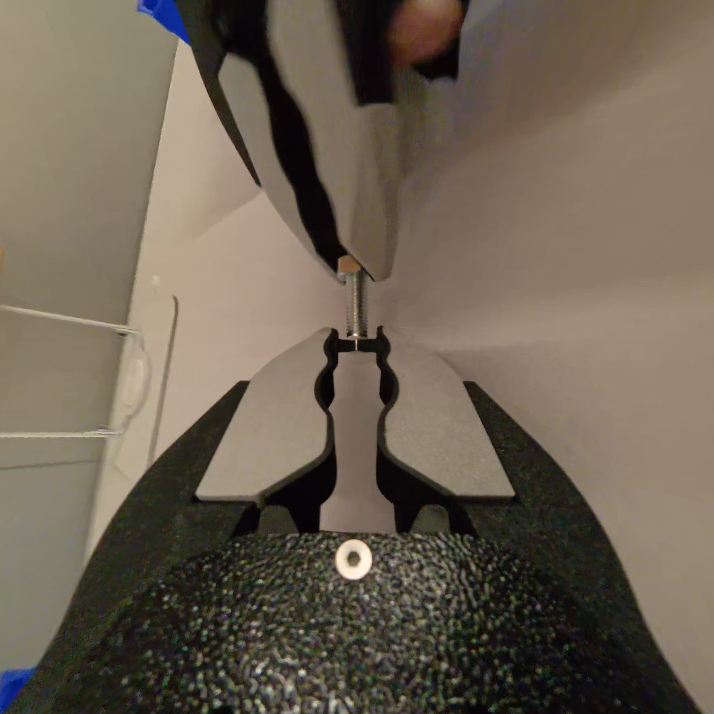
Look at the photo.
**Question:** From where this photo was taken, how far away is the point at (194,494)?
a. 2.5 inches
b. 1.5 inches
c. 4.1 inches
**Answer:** a

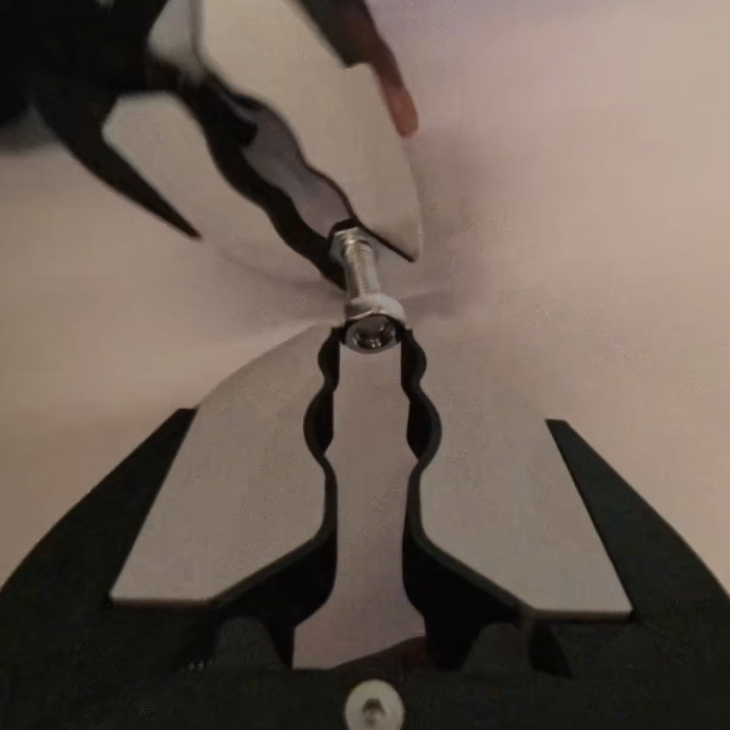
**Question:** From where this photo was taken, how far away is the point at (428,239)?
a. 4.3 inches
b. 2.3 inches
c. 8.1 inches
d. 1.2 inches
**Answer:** c

